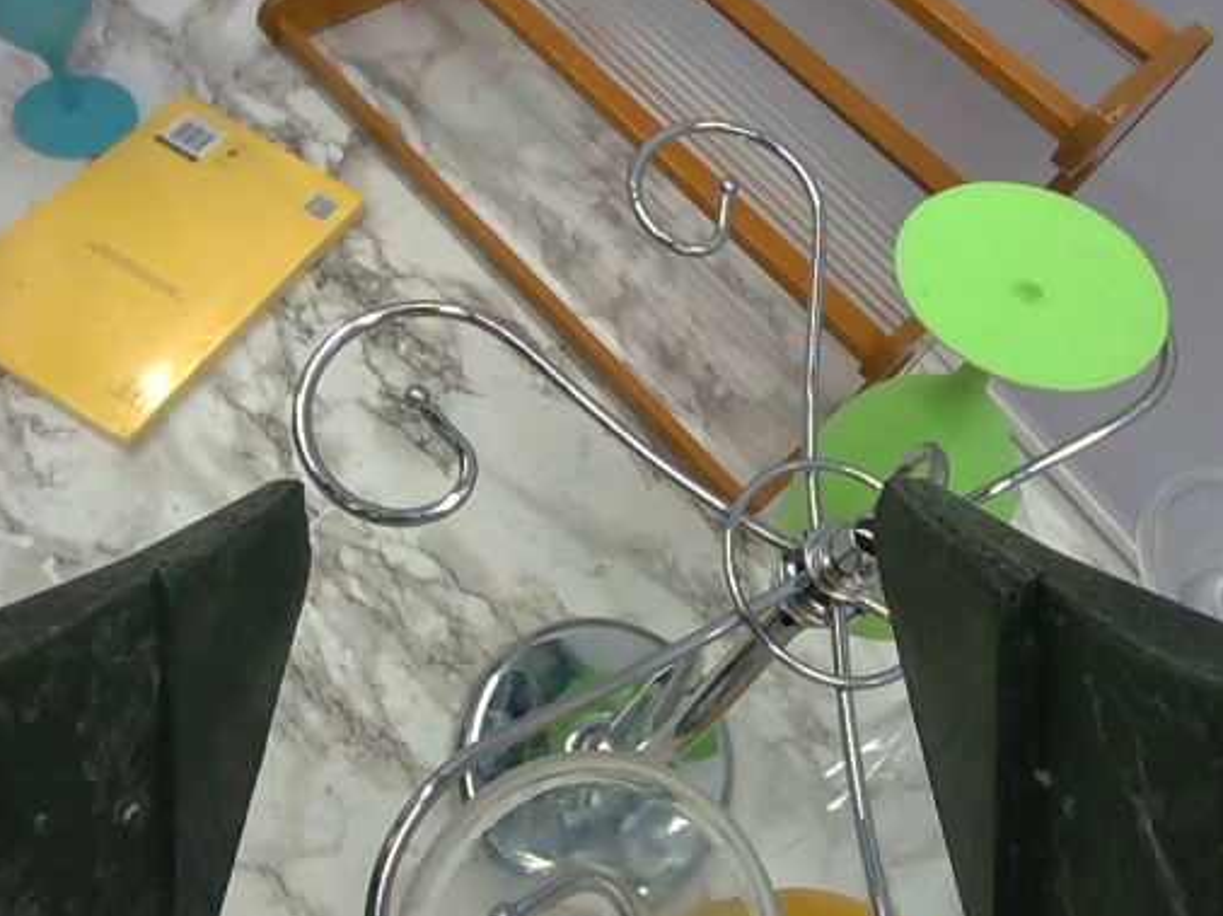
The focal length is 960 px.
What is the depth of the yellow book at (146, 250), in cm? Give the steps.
Actual span ≈ 21.3 cm
Edges: (19, 376), (262, 137)
Apparent span = √((262 - 19)² + (376 - 137)²) = 341 px
Depth = focal length · actual span / apparent span = 960 · 21.3 / 341 = 60.0 cm
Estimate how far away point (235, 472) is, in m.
0.531
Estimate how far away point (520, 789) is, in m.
0.169
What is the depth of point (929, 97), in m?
0.561
